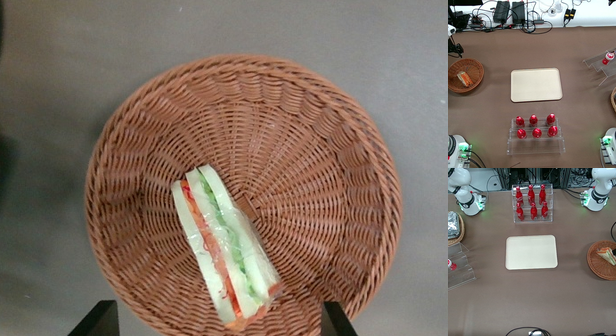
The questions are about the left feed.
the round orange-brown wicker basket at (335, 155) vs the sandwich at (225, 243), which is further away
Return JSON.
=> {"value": "round orange-brown wicker basket"}
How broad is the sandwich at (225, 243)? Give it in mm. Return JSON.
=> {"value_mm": 54}
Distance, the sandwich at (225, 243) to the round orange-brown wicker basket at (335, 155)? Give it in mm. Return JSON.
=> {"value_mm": 141}
